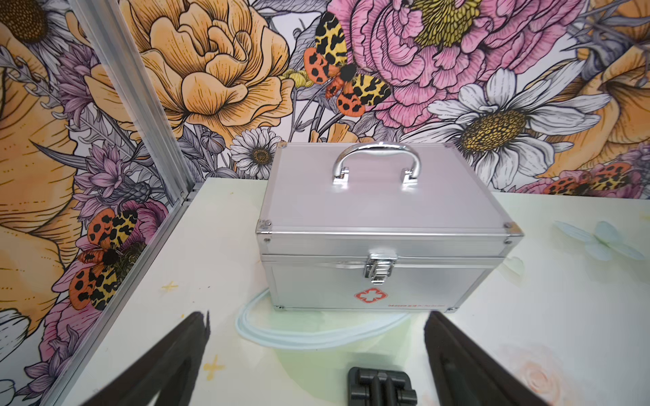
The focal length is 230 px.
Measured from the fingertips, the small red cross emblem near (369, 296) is 217 millimeters away.
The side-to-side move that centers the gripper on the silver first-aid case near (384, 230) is 63 millimeters to the right.
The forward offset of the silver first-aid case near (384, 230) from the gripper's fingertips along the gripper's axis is 116 millimeters.
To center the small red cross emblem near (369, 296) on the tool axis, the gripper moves 65 millimeters to the right and 150 millimeters down.
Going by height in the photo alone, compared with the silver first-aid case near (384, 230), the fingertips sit lower.
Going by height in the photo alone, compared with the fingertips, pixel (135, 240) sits higher.
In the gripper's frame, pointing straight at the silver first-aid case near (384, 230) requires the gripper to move down.
